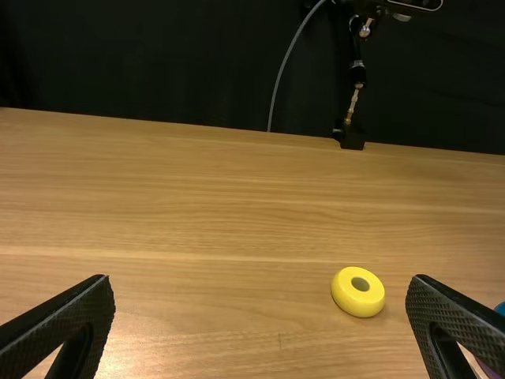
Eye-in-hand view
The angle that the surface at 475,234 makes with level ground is 0 degrees.
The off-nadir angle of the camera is 58 degrees.
